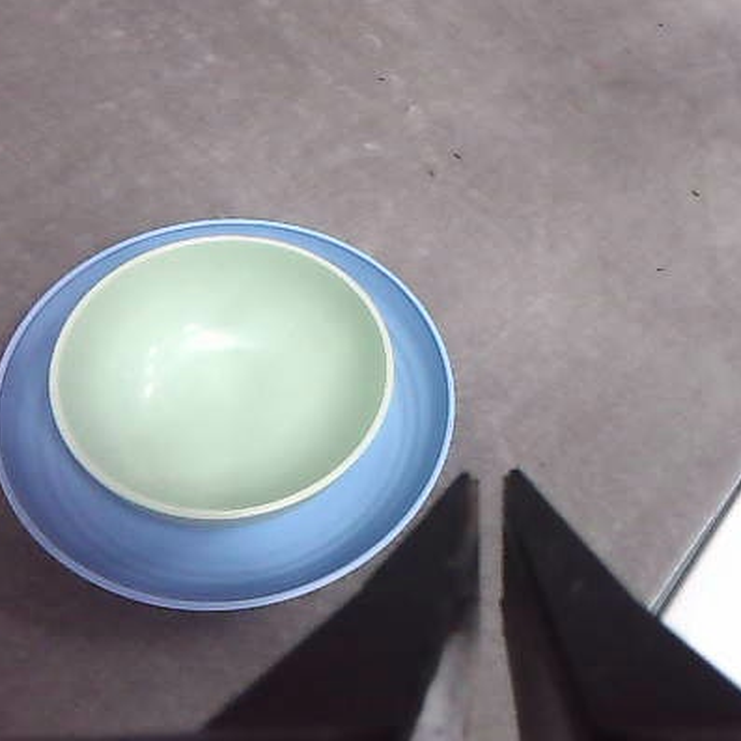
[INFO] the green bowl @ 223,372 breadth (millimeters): 135
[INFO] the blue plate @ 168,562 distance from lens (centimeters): 32.9
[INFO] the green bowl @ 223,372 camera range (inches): 15.3
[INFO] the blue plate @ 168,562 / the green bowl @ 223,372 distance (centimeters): 9.1
